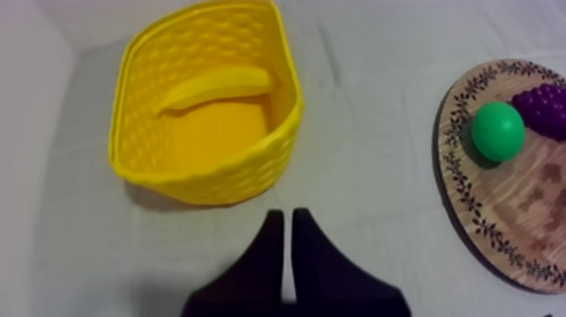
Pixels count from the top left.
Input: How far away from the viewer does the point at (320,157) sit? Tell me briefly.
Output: Looks like 38.0 cm.
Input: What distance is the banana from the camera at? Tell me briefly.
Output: It's roughly 41.9 cm from the lens.
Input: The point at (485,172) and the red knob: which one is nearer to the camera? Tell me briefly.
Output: This image doesn't seem to have a red knob in it.
